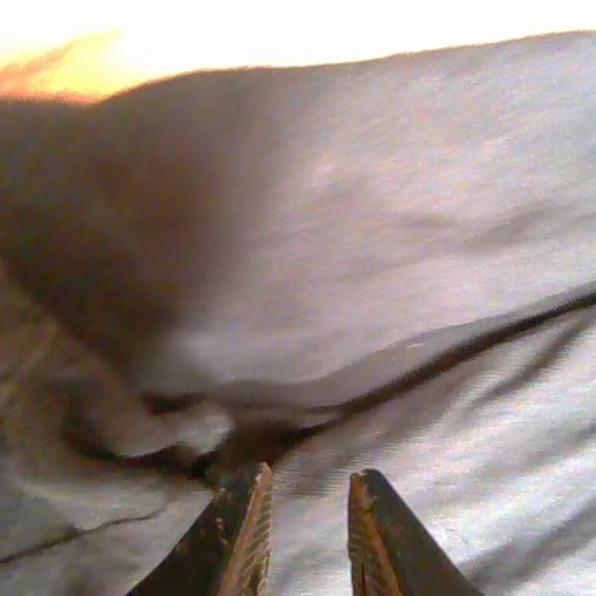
| the garment at pixel [224, 241] left or right of hand | left |
| Cam-frame end effector up/down to face the garment at pixel [224, 241] | up |
| fingertips to the garment at pixel [224, 241] along approach axis (mm) | 36 |
